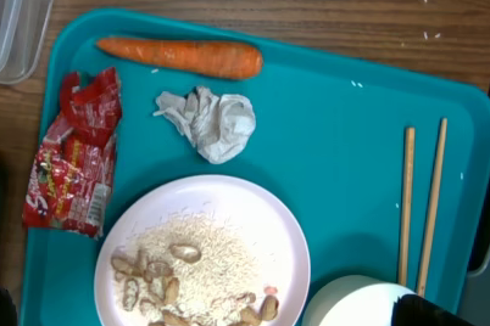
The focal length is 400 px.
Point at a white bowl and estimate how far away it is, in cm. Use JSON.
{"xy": [345, 325], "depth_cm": 38.5}
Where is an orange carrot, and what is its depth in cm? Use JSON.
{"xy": [229, 60], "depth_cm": 30.5}
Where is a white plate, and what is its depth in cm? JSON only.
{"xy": [223, 197], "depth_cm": 34.0}
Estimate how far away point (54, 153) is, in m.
0.30
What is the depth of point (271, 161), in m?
0.35
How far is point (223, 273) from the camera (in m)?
0.34
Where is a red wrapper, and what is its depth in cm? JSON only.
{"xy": [72, 173], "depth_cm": 30.1}
